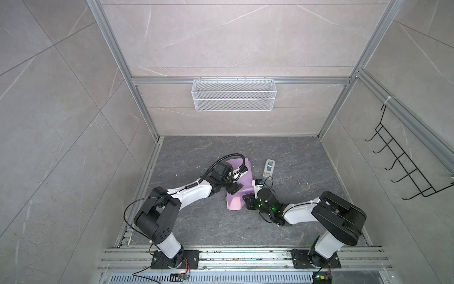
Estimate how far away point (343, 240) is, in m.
0.471
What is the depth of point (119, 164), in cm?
86.7
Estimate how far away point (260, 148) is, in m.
1.165
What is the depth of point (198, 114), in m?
1.139
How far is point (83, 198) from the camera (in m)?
0.660
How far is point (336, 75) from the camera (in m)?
0.928
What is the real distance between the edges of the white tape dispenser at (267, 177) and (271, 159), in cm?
11.7
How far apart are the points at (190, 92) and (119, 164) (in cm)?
51.1
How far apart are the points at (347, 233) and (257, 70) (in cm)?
80.3
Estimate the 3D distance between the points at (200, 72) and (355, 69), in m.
0.805
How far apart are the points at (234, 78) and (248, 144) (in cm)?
44.7
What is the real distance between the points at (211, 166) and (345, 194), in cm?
84.2
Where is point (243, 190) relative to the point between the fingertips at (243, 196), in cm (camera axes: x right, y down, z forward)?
-0.1, -3.7, -2.6
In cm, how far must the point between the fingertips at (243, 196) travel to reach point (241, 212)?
8.0
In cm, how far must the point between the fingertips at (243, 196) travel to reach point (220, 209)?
13.6
